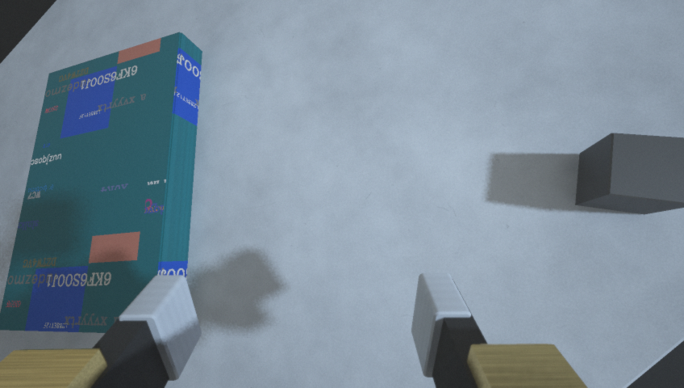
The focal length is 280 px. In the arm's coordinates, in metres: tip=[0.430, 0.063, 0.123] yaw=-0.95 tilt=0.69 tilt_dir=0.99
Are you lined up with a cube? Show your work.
Cube: pixel (632, 174)
Spot straight below the gripper: (355, 283)
Error right in the image ≈ 0.121 m
Error up in the image ≈ 0.046 m
Image right, in the arm's axes = (cos(yaw), sin(yaw)) = (cos(-0.95), sin(-0.95)) = (0.582, -0.813)
Image up, in the arm's axes = (-sin(yaw), cos(yaw)) = (0.813, 0.582)
Move = error right × image right + error up × image up = 0.121 × (0.582, -0.813) + 0.046 × (0.813, 0.582) = (0.108, -0.072) m
Goal = tip + move = (0.430, 0.063) + (0.108, -0.072) = (0.538, -0.009) m
Distance to move = √(0.108² + (-0.072)²) = 0.130 m
Lined up (within 0.02 m)? 0.130 ≥ 0.02, so no
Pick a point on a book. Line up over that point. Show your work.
Book: pixel (106, 188)
Spot straight below the gripper: (355, 283)
Error right in the image ≈ -0.175 m
Error up in the image ≈ 0.063 m
Image right, in the arm's axes = (cos(yaw), sin(yaw)) = (cos(-0.95), sin(-0.95)) = (0.582, -0.813)
Image up, in the arm's axes = (-sin(yaw), cos(yaw)) = (0.813, 0.582)
Move = error right × image right + error up × image up = -0.175 × (0.582, -0.813) + 0.063 × (0.813, 0.582) = (-0.051, 0.179) m
Goal = tip + move = (0.430, 0.063) + (-0.051, 0.179) = (0.379, 0.242) m
Distance to move = √((-0.051)² + 0.179²) = 0.186 m
Already lined up (within 0.02 m)? 0.186 ≥ 0.02, so no
